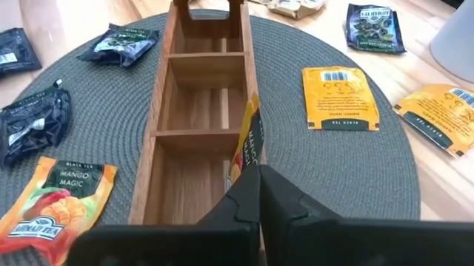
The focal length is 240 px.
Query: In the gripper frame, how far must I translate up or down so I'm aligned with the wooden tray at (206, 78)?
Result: up 2.6 centimetres
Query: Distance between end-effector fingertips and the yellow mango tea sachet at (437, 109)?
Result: 21.3 centimetres
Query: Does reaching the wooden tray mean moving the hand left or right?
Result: left
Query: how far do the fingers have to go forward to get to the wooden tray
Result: 13.0 centimetres
